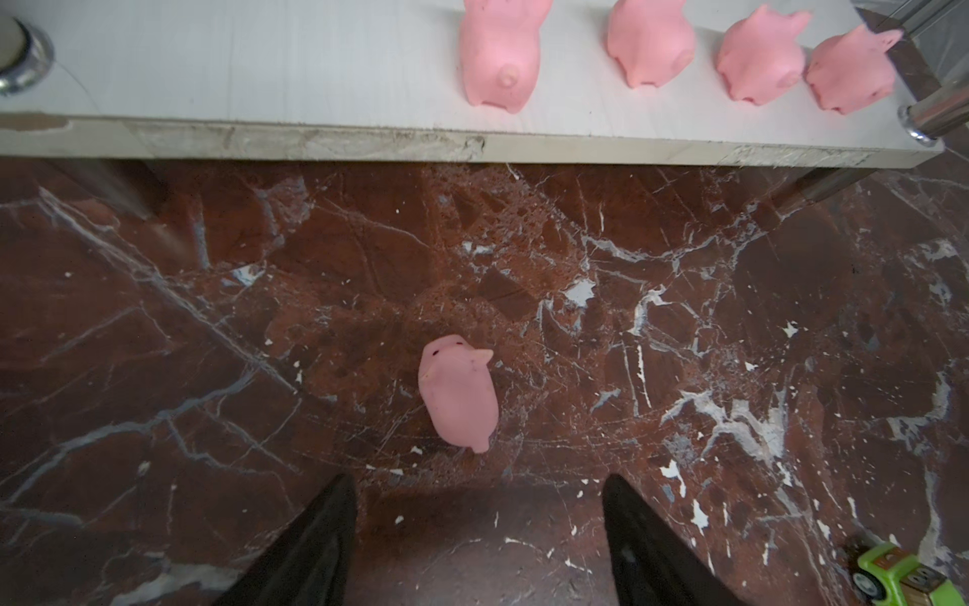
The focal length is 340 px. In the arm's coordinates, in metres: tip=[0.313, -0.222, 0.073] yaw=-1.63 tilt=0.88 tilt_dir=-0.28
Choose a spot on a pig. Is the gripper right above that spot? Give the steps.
Pig: pixel (849, 77)
Spot straight below the gripper: (442, 479)
Gap right in the picture ≈ 0.209 m
Gap up in the picture ≈ 0.190 m
Picture right, in the arm's axes = (cos(yaw), sin(yaw)) = (cos(-1.63), sin(-1.63)) = (-0.059, -0.998)
Picture up, in the arm's axes = (-sin(yaw), cos(yaw)) = (0.998, -0.059)
Move = gap right * picture right + gap up * picture up = 0.209 * (-0.059, -0.998) + 0.190 * (0.998, -0.059) = (0.177, -0.220) m
Target = tip + move = (0.313, -0.222) + (0.177, -0.220) = (0.490, -0.442) m
Distance to move = sqrt(0.177^2 + (-0.220)^2) = 0.282 m
Lined up (within 0.02 m)? 0.282 >= 0.02, so no
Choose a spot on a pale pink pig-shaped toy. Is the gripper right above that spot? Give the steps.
Pale pink pig-shaped toy: pixel (762, 55)
Spot straight below the gripper: (442, 479)
Gap right in the picture ≈ 0.139 m
Gap up in the picture ≈ 0.179 m
Picture right, in the arm's axes = (cos(yaw), sin(yaw)) = (cos(-1.63), sin(-1.63)) = (-0.059, -0.998)
Picture up, in the arm's axes = (-sin(yaw), cos(yaw)) = (0.998, -0.059)
Move = gap right * picture right + gap up * picture up = 0.139 * (-0.059, -0.998) + 0.179 * (0.998, -0.059) = (0.170, -0.149) m
Target = tip + move = (0.313, -0.222) + (0.170, -0.149) = (0.483, -0.371) m
Distance to move = sqrt(0.170^2 + (-0.149)^2) = 0.226 m
Lined up (within 0.02 m)? 0.226 >= 0.02, so no
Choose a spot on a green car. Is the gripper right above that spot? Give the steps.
Green car: pixel (883, 584)
Spot straight below the gripper: (442, 479)
Gap right in the picture ≈ 0.226 m
Gap up in the picture ≈ -0.052 m
Picture right, in the arm's axes = (cos(yaw), sin(yaw)) = (cos(-1.63), sin(-1.63)) = (-0.059, -0.998)
Picture up, in the arm's axes = (-sin(yaw), cos(yaw)) = (0.998, -0.059)
Move = gap right * picture right + gap up * picture up = 0.226 * (-0.059, -0.998) + (-0.052) * (0.998, -0.059) = (-0.065, -0.222) m
Target = tip + move = (0.313, -0.222) + (-0.065, -0.222) = (0.248, -0.444) m
Distance to move = sqrt((-0.065)^2 + (-0.222)^2) = 0.231 m
Lined up (within 0.02 m)? 0.231 >= 0.02, so no
